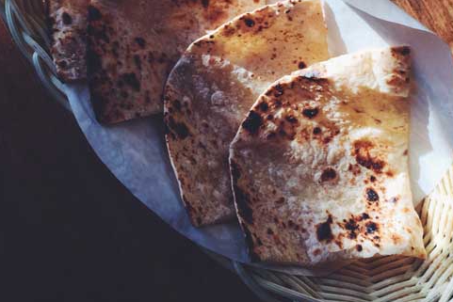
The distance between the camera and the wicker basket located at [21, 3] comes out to 37.7 centimeters.
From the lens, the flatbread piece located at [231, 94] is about 37.4 centimeters away.
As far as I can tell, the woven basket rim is 37.6 centimeters from the camera.
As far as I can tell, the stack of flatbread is 37.3 centimeters from the camera.
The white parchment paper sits 38.6 centimeters from the camera.
